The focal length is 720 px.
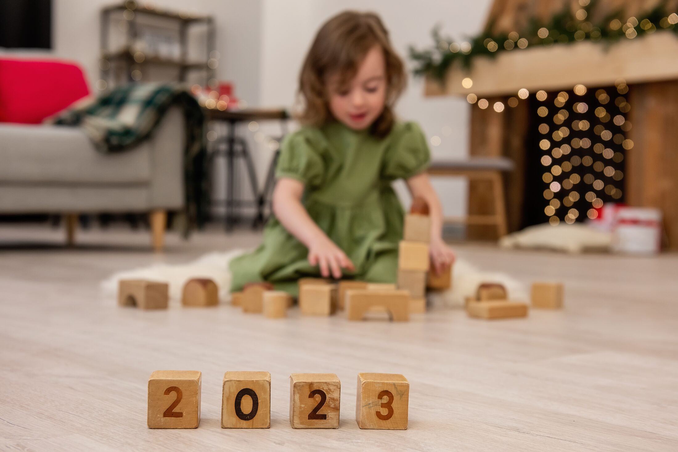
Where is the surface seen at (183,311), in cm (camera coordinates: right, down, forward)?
(-26, 14, 122)

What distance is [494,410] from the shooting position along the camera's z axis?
645mm

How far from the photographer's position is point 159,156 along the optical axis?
2533 mm

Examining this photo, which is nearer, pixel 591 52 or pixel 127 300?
pixel 127 300

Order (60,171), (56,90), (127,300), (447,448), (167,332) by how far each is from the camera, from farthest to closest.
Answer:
(56,90) → (60,171) → (127,300) → (167,332) → (447,448)

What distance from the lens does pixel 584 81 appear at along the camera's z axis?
3.47 m

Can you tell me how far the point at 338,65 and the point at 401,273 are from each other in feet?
1.44

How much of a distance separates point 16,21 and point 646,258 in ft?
13.8

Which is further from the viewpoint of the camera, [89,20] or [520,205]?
[89,20]

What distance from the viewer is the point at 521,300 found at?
1.42 meters

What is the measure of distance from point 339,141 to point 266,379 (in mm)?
1014

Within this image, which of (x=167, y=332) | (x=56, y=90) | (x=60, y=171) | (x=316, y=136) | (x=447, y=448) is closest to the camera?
(x=447, y=448)

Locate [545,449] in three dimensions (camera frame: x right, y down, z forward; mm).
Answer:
(153, 166, 538)

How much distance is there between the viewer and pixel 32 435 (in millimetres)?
537

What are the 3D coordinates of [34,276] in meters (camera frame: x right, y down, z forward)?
(-0.71, 0.12, 1.68)

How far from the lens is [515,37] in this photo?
3.75 meters

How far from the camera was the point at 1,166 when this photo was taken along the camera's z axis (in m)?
2.29

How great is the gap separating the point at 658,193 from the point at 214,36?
343cm

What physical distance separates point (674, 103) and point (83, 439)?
11.3 ft

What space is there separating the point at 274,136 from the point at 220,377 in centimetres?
450

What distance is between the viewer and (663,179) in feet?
11.3

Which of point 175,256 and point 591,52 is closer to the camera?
point 175,256

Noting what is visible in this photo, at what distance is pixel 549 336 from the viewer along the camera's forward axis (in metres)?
1.05
